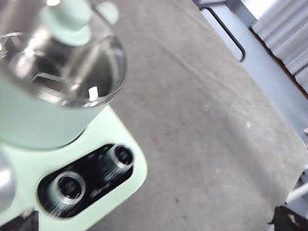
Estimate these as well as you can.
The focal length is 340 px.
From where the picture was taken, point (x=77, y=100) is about 0.313 metres away.
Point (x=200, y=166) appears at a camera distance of 0.592 metres.
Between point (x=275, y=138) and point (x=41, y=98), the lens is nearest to point (x=41, y=98).
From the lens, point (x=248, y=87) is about 0.876 metres away.
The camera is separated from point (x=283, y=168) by 0.756 metres.
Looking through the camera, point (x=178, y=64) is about 0.738 metres away.
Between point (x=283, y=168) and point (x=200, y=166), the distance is 0.267 metres.
